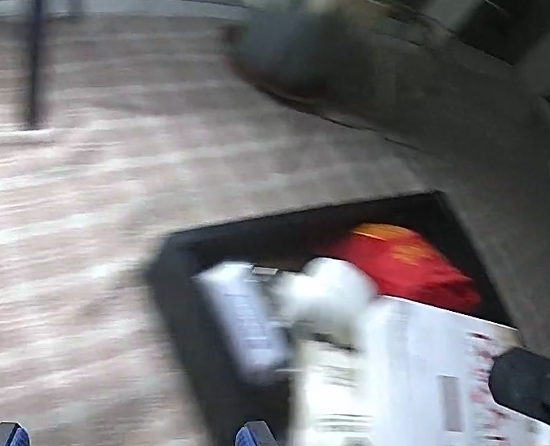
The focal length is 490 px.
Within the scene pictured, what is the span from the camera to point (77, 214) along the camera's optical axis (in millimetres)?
282

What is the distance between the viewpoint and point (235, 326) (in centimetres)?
23.0

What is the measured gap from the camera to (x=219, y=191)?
35.5 cm

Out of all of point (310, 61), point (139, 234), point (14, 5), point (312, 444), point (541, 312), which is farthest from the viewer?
point (541, 312)

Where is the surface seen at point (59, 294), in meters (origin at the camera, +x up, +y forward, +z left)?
(-0.038, 0.247, 0.118)

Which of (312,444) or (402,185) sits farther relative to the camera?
(402,185)

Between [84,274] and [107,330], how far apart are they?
0.037m

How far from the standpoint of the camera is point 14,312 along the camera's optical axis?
0.227 metres

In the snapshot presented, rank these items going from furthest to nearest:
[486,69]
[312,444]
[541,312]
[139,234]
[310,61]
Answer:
[486,69]
[541,312]
[310,61]
[139,234]
[312,444]

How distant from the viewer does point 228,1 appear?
529mm

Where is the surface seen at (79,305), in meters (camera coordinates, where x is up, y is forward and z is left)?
(-0.045, 0.250, 0.107)

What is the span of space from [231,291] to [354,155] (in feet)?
0.920

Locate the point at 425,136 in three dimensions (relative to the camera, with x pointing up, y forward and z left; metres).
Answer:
(0.115, 0.606, -0.199)

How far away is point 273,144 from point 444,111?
399mm

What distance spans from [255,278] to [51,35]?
0.932ft

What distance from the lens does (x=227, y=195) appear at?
357 millimetres

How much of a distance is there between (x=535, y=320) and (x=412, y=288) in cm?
33.5

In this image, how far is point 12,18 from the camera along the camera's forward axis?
14.12 inches

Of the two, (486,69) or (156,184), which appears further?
(486,69)

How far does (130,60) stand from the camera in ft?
1.293

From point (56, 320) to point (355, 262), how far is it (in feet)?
0.637

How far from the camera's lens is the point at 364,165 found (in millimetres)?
480

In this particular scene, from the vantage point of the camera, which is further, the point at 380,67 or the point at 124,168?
the point at 380,67
